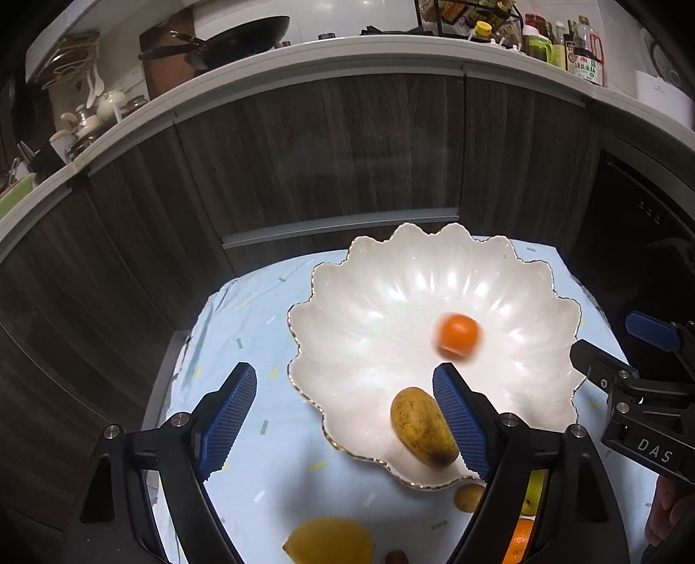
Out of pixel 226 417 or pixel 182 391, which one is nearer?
pixel 226 417

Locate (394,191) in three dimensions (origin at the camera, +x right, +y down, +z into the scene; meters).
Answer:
(0.107, -0.222, 0.531)

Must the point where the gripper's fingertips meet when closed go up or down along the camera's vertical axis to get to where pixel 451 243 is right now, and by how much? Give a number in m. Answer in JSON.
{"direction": "up", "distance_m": 0.098}

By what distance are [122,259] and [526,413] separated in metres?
0.978

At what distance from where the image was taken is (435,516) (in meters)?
0.151

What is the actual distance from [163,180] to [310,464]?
2.069 feet

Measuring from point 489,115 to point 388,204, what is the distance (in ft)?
1.002

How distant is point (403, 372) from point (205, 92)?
563mm

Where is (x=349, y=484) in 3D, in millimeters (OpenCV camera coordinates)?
(4, 158, 183)

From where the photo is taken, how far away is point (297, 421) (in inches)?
8.94

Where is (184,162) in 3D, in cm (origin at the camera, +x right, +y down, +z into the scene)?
(-34.7, -28.8, 45.2)

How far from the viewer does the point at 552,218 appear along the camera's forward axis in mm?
549

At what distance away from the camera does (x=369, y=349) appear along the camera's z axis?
0.891 ft

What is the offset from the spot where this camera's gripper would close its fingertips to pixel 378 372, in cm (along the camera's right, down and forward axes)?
(3.4, 4.1, 12.2)

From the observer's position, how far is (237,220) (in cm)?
57.1

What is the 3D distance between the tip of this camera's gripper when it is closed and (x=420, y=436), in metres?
0.090

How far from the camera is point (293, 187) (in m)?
0.521

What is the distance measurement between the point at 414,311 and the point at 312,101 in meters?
0.408

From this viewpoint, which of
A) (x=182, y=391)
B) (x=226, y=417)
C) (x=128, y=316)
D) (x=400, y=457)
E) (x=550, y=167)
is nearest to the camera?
(x=226, y=417)

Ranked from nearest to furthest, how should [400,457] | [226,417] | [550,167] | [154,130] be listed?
[226,417] → [400,457] → [154,130] → [550,167]

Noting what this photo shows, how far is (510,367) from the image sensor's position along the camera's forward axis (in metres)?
0.228

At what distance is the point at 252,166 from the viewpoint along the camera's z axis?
0.480 metres

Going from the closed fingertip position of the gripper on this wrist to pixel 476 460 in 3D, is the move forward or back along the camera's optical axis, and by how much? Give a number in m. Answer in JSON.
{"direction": "back", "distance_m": 0.066}

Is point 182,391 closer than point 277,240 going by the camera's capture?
Yes

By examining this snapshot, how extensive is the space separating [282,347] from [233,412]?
20.8cm

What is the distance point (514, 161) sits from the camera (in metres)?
0.456

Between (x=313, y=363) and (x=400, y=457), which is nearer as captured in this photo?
(x=400, y=457)
